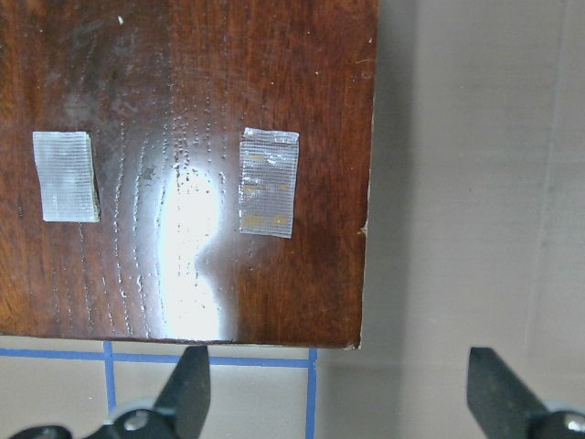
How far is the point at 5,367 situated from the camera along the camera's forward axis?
514 mm

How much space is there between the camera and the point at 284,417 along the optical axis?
516 mm

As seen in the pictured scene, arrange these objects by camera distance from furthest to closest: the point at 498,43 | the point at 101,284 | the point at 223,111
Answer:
1. the point at 498,43
2. the point at 101,284
3. the point at 223,111

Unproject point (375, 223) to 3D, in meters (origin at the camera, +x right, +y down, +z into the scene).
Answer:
(0.081, 0.005, 0.460)

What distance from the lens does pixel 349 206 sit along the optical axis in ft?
0.81

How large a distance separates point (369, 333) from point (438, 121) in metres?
0.24

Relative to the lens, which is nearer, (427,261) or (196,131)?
(196,131)

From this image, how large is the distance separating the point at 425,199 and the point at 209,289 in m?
0.28

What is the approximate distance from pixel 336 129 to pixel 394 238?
0.25 meters

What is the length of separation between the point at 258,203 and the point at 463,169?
279mm

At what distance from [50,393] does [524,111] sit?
627mm

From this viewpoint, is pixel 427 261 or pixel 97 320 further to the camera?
pixel 427 261

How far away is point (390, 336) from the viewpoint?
19.20 inches

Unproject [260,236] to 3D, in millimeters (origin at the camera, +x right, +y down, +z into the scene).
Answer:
(-24, 11, 254)

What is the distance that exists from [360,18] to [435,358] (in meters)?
0.40

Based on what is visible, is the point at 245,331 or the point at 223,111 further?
the point at 245,331

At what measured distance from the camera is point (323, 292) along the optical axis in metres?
0.26

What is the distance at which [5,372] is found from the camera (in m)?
0.52

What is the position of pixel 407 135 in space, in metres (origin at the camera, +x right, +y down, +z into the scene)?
(0.110, -0.085, 0.439)

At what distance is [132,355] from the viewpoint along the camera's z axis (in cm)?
50.5

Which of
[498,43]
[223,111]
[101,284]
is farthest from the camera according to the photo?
[498,43]

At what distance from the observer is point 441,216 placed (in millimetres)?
456

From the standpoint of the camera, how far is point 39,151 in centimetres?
25.0
